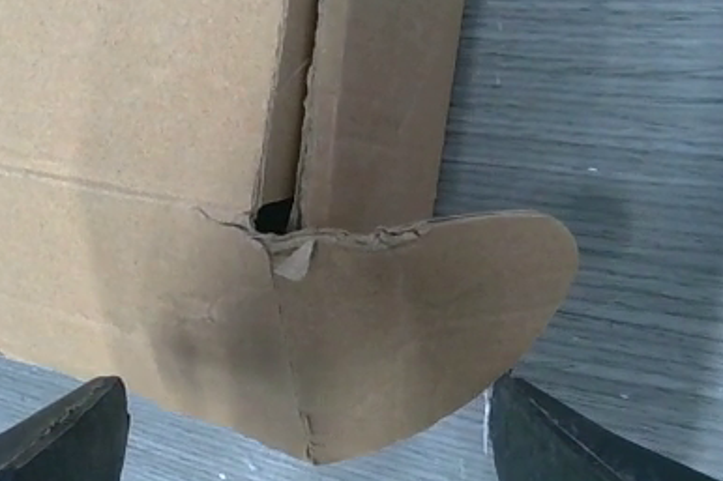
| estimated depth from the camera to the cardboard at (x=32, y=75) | 15.0 cm |
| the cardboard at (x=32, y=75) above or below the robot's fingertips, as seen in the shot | above |
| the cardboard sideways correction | 5.5 cm to the left |
